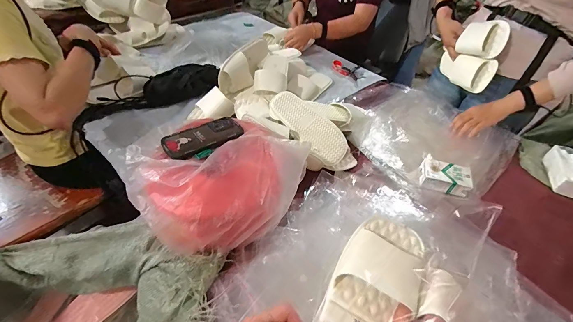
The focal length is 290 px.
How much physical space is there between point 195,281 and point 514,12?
1.060 meters

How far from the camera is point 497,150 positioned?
0.821 m

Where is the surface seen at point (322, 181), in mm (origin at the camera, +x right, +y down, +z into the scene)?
(85, 49, 683)

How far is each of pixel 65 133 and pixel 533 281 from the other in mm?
1177

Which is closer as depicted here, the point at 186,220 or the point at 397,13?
the point at 186,220

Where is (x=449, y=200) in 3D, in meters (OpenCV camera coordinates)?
(0.400, 0.096, 0.700)

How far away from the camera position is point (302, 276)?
1.663 ft

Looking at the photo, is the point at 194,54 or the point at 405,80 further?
the point at 405,80

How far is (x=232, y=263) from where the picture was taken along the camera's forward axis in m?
0.536

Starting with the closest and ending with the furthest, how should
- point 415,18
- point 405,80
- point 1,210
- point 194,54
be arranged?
point 1,210 → point 194,54 → point 415,18 → point 405,80

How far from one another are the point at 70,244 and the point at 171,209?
0.276 meters

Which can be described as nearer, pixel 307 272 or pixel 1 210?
pixel 307 272

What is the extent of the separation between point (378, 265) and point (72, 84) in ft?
2.396

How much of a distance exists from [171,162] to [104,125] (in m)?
0.432

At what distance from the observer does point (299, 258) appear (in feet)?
1.767

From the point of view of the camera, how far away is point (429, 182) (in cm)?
71.8

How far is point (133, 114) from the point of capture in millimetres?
841

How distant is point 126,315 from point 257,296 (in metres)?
0.447

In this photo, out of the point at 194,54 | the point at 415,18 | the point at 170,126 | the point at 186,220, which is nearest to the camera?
the point at 186,220

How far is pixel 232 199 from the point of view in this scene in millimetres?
493

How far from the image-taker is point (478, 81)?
85.4 centimetres

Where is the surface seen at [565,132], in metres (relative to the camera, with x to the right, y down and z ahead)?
(1.327, -0.136, 1.356)

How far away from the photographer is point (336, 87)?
1.083 meters
